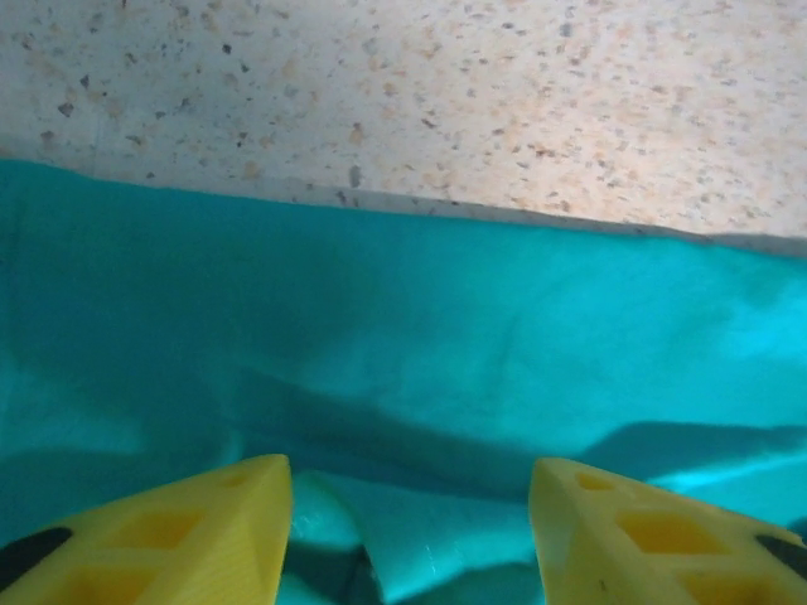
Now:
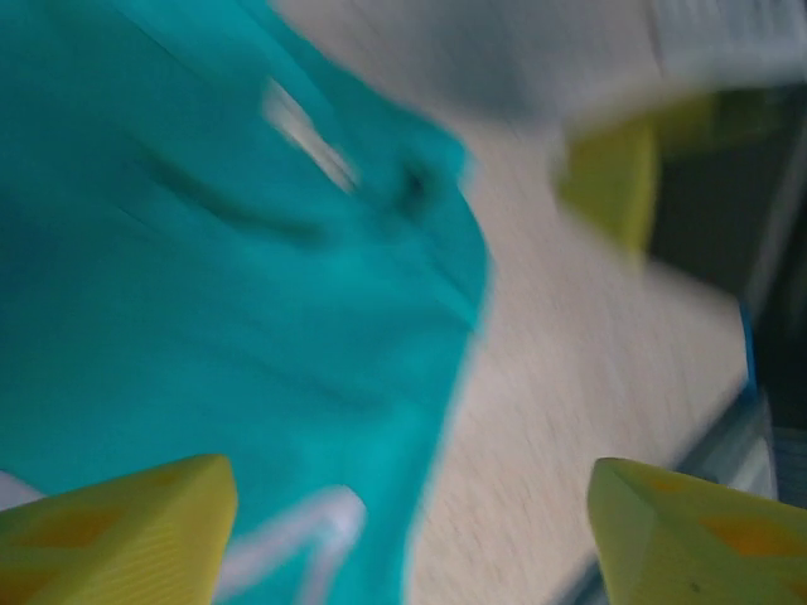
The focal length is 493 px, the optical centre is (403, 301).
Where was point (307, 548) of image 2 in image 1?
out of view
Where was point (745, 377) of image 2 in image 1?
out of view
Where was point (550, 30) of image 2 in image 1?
out of view
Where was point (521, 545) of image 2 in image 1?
out of view
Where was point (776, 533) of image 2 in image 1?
on the gripper
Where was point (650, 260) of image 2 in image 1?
out of view
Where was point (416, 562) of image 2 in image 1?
out of view
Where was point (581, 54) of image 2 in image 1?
out of view
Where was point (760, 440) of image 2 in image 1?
out of view
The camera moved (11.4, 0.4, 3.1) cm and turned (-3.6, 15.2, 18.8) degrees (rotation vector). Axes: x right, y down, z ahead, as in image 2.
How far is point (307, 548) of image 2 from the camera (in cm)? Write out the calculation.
In image 1: out of view, so can't triangulate
Depth by eye ≈ 18.1 cm
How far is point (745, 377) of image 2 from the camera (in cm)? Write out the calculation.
In image 1: out of view, so can't triangulate
Depth by eye ≈ 56.6 cm
